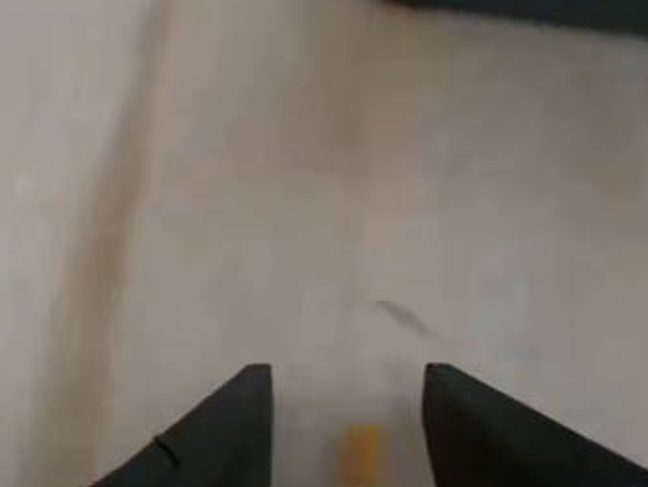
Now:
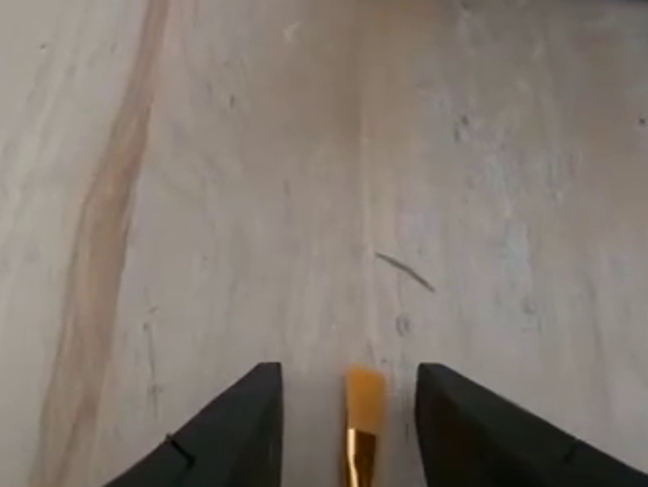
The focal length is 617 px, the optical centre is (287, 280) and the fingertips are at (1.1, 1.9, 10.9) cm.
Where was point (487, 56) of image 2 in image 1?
[493, 93]
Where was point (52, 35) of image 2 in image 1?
[47, 55]
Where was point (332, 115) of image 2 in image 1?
[333, 150]
